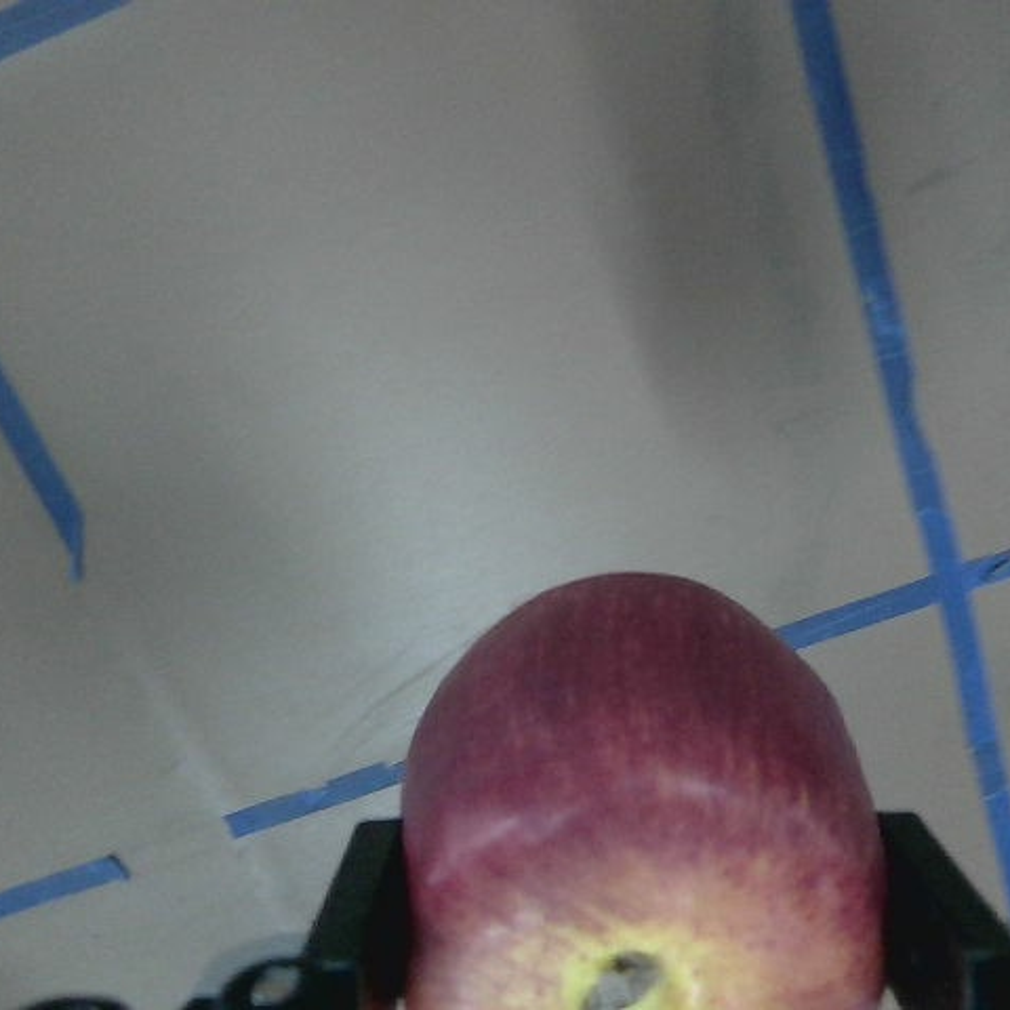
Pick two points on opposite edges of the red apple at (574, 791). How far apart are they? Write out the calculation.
Actual size ≈ 6.3 cm
Edges: (405, 791), (867, 791)
Size in pixels = 867 - 405 = 462 px
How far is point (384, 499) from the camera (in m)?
0.29
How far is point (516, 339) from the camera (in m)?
0.28
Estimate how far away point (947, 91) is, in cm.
25.7
